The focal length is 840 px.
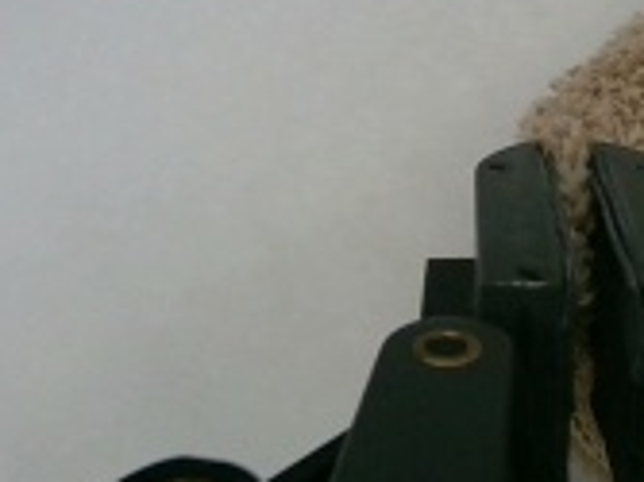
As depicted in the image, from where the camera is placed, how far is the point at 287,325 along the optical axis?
152 mm

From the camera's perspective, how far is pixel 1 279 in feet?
0.574

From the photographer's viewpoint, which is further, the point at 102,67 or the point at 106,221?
the point at 102,67

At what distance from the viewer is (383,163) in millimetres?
161

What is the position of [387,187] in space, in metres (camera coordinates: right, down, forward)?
(0.013, -0.010, 0.159)

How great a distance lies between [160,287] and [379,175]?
4.5cm

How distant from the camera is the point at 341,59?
0.577 feet

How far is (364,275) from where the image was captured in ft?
0.498

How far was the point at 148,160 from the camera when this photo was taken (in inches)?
7.03

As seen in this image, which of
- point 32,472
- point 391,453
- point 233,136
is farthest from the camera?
point 233,136

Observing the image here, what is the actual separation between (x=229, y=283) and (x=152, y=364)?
19mm

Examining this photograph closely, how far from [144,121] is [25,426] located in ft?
0.206

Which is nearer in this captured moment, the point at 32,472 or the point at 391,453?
the point at 391,453

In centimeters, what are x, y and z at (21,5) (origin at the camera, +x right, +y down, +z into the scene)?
(-7.0, -5.6, 21.1)

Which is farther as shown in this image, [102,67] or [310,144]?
[102,67]

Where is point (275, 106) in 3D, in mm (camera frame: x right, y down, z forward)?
(-9, -28, 175)

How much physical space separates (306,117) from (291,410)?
0.194 feet

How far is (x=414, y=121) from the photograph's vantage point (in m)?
0.164

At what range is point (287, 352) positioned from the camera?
150 millimetres

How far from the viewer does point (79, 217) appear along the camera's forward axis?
177 mm

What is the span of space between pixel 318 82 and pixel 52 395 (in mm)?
75

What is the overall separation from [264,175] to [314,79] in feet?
0.078

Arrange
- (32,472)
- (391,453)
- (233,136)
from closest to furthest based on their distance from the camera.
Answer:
(391,453) → (32,472) → (233,136)
